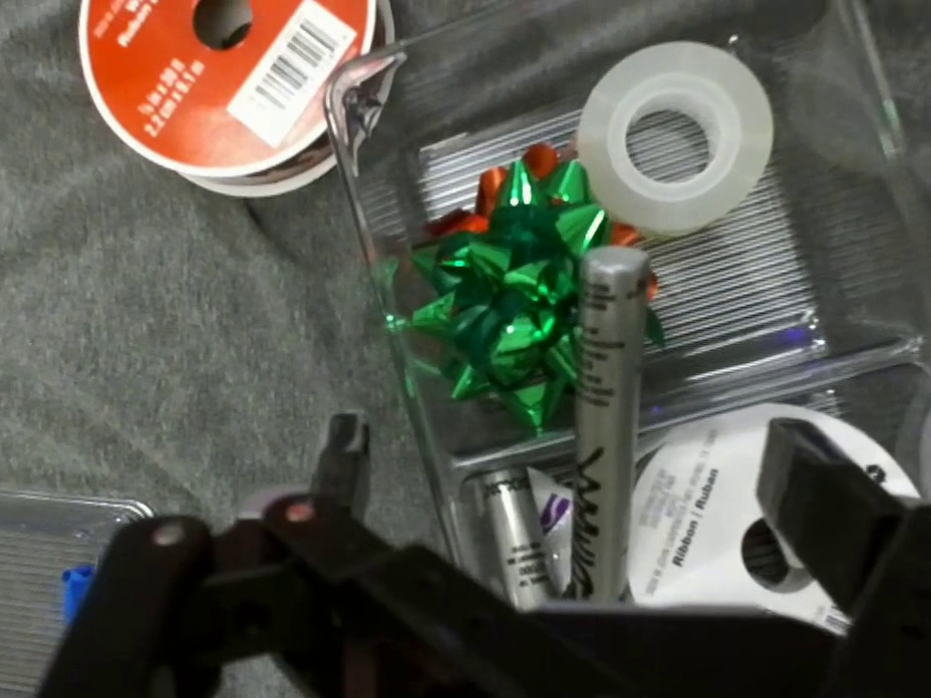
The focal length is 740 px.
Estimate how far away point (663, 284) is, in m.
0.233
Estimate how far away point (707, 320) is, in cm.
23.2
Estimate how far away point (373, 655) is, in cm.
9.6
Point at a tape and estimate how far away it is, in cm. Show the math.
Location: (686, 78)
Endpoints: (634, 53), (717, 219)
Apparent size = sqrt((717 - 634)^2 + (219 - 53)^2) = 186 px
Actual size ≈ 5.5 cm
Distance from the camera = focal length * actual size / apparent size = 740 * 5.5 / 186 = 21.9 cm
